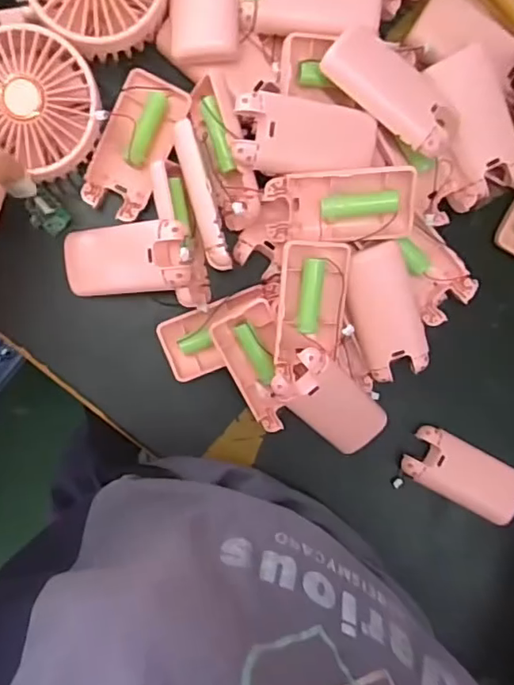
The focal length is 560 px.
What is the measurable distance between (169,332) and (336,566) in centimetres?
19.5

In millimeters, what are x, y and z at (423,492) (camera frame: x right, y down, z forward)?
(126, 115, 418)

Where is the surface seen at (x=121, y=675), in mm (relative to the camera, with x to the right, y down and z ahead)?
(-56, 137, 215)

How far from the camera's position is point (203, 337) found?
392 mm

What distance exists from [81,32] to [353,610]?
387mm

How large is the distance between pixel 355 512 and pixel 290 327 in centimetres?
16.2

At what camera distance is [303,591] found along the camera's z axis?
1.013 feet

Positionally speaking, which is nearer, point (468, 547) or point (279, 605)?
point (279, 605)

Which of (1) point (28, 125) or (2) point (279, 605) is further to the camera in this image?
(1) point (28, 125)

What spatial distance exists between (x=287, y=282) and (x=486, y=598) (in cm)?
29.0

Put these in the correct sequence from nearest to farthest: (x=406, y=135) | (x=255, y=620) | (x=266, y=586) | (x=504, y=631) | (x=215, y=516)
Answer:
(x=255, y=620) → (x=266, y=586) → (x=215, y=516) → (x=406, y=135) → (x=504, y=631)

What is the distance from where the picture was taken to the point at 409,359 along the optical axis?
1.346 feet

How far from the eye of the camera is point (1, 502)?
1.112 m

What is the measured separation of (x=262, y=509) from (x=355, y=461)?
0.112m

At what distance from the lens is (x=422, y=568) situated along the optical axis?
0.418m

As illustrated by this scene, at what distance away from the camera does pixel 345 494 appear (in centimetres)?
43.2

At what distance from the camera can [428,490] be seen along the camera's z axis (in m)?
0.418

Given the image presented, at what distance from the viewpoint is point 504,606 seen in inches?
16.55

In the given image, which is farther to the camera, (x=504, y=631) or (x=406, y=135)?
(x=504, y=631)

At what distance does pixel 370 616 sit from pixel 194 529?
119 mm

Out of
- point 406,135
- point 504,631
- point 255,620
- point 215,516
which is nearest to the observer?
point 255,620

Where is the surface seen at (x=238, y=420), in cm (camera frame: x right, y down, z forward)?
(-1.4, 6.0, 41.3)

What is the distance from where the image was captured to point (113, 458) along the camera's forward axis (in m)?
0.413
